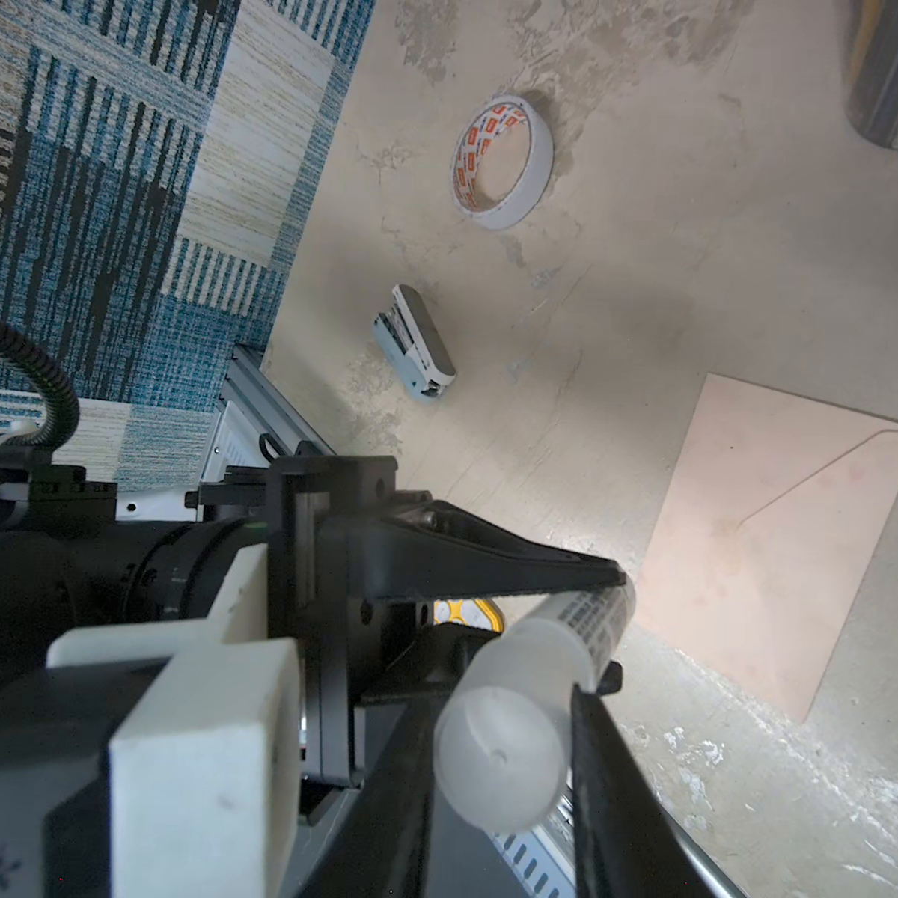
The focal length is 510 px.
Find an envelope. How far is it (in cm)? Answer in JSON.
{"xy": [790, 469], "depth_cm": 29.0}
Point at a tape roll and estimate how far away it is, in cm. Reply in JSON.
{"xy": [506, 110], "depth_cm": 41.1}
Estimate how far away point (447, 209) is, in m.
0.468
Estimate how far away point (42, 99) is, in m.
0.469
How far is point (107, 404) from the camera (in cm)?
62.5
